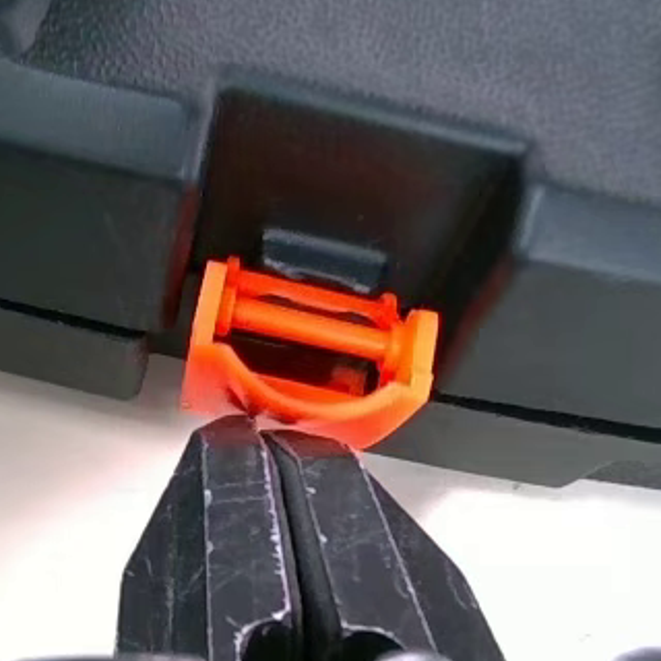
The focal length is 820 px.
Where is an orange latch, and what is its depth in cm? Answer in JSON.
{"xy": [308, 343], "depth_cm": 9.8}
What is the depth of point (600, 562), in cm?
13.0
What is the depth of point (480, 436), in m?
0.120
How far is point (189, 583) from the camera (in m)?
0.065
